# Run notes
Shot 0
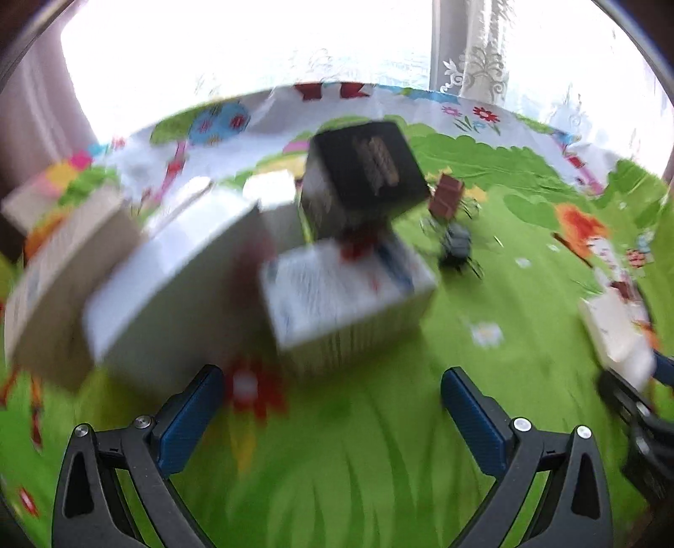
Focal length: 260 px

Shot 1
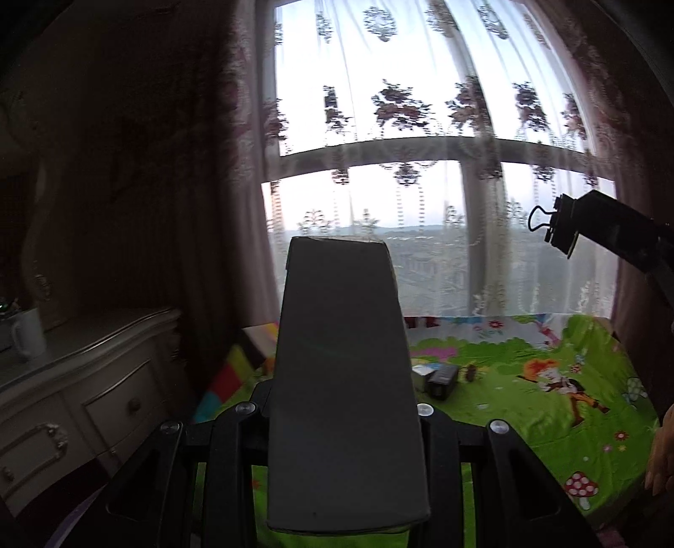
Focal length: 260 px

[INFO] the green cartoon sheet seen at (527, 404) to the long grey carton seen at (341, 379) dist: 0.498 m
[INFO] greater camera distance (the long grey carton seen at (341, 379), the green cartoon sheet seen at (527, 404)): the green cartoon sheet
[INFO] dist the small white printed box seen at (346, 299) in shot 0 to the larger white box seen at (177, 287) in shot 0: 0.063 m
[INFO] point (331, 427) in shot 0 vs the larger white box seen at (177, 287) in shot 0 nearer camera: the larger white box seen at (177, 287) in shot 0
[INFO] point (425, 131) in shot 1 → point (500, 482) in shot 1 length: 0.766 m
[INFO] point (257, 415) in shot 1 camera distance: 0.074 m
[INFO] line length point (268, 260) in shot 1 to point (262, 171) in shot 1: 0.274 m
